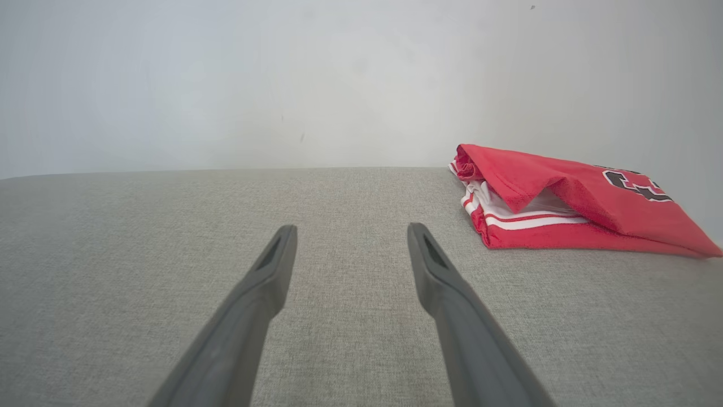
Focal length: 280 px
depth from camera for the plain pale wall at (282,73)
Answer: roughly 47.7 centimetres
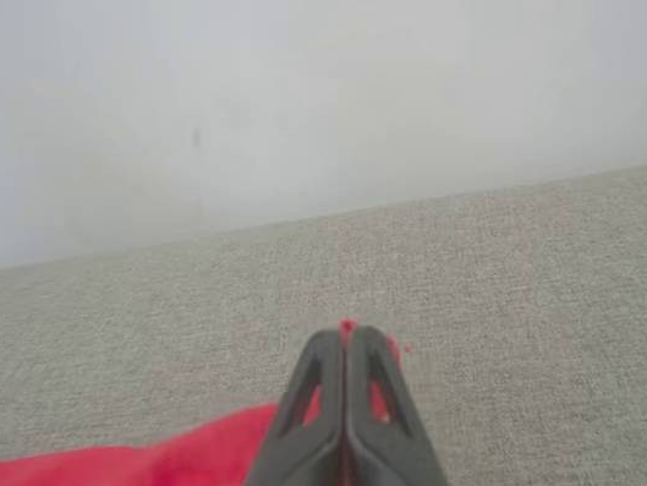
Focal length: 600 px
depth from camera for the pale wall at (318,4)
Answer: roughly 39.4 centimetres
